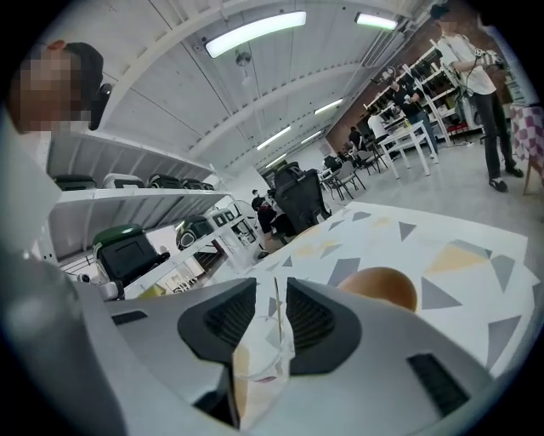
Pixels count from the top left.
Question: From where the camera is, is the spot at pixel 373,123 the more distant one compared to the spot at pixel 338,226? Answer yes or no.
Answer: Yes.

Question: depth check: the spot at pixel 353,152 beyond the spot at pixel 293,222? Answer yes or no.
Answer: Yes.

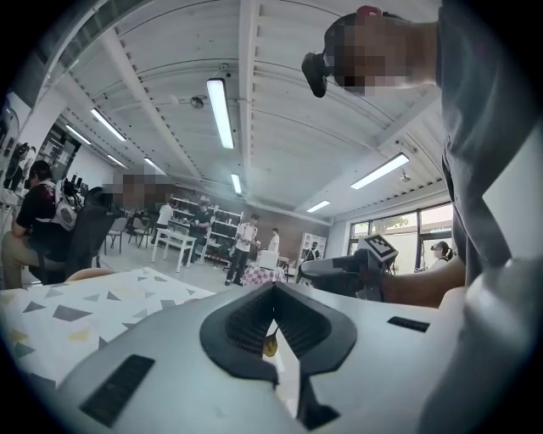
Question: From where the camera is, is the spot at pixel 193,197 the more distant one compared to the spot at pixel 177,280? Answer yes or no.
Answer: Yes.

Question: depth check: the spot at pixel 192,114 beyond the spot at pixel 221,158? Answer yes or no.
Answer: No.

